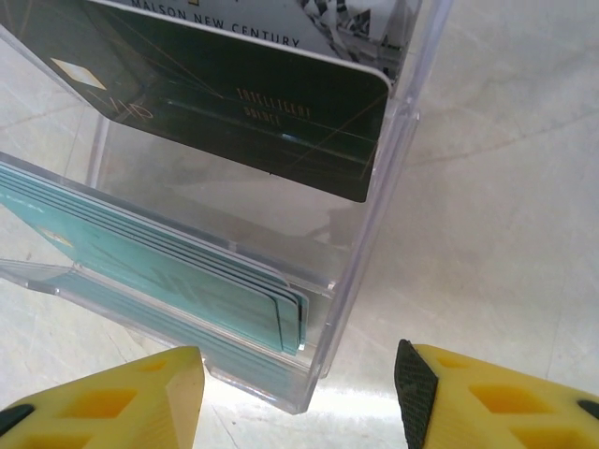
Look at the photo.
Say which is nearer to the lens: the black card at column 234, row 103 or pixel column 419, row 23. black card at column 234, row 103
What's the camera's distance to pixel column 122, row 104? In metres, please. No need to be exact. 0.10
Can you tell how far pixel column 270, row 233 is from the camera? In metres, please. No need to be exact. 0.13
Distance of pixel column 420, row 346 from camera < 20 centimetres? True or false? True
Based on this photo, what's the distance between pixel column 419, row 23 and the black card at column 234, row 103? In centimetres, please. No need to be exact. 7
